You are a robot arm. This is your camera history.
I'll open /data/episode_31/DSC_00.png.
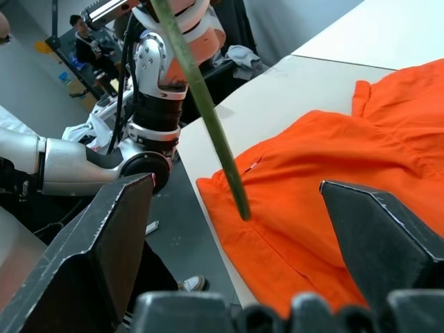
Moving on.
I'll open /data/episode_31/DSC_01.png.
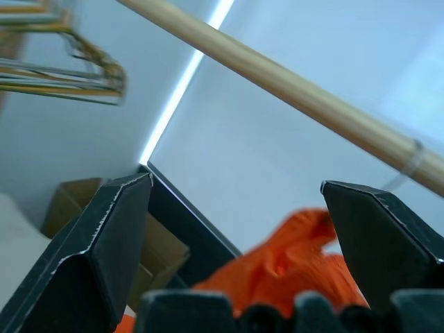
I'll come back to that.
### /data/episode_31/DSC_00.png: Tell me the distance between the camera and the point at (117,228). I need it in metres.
approx. 0.068 m

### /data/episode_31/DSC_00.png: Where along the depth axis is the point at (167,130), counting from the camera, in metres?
approx. 0.323 m

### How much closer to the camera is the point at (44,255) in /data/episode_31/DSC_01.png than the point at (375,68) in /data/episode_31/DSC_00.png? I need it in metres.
0.430 m

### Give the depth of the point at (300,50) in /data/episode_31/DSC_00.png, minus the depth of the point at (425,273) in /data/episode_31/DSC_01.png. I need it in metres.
0.666 m

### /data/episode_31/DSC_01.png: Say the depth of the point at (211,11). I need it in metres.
approx. 0.834 m

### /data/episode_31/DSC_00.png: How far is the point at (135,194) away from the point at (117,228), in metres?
approx. 0.017 m

